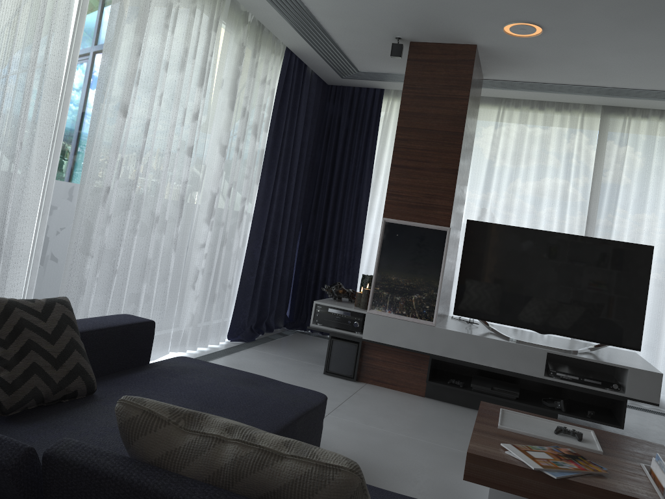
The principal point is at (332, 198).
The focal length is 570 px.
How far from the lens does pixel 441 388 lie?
3999 millimetres

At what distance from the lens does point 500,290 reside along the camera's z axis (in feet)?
13.4

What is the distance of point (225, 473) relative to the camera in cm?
94

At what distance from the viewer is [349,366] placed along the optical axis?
4164mm

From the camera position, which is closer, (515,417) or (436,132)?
(515,417)

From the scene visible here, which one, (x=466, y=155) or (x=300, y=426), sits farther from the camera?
(x=466, y=155)

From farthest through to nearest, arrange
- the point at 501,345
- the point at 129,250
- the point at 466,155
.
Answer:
the point at 466,155, the point at 501,345, the point at 129,250

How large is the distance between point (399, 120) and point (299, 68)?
1.46 m

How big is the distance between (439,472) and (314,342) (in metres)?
2.72

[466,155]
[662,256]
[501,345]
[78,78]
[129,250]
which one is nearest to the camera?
[78,78]

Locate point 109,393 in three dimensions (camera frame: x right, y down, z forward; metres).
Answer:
(-0.82, 0.72, 2.12)

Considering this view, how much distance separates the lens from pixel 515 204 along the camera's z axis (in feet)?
17.8

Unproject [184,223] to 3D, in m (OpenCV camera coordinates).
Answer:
(-1.01, 0.17, 3.91)

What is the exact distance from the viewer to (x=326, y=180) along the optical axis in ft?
19.5

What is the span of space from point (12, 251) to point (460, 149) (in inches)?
113

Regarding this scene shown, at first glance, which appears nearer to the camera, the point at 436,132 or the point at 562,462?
the point at 562,462

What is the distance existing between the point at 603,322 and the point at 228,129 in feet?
9.61

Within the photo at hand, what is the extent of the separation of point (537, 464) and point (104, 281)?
2.40 m

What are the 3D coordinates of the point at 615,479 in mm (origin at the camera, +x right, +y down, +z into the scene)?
(1005, 995, 2034)

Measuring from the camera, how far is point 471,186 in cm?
555

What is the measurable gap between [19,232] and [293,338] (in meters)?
3.09

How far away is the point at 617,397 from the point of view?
3611 millimetres

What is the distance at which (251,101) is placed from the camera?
4643mm
